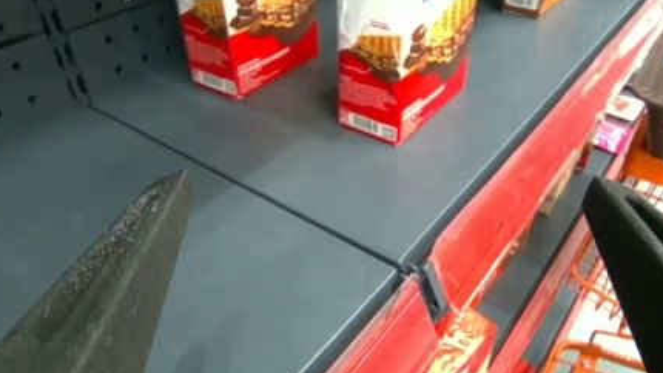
Looking at this photo, what's the depth of the shelf near [241, 228]?
Answer:
~10.7 inches
Give me the range from the camera to the wafer boxes near [404, 28].
Answer:
~11.3 inches
Looking at this photo, what's the depth of the point at [441, 196]?
Answer:
~11.7 inches
Let me know whether the point at [420, 60] is farther from the camera than 7.1 inches.
Answer:
yes
Is the point at [30, 10] or the point at [370, 315] the nearer one?
Answer:
the point at [370, 315]
What's the distance from my viewpoint to the point at [212, 139]?
Answer:
~13.3 inches
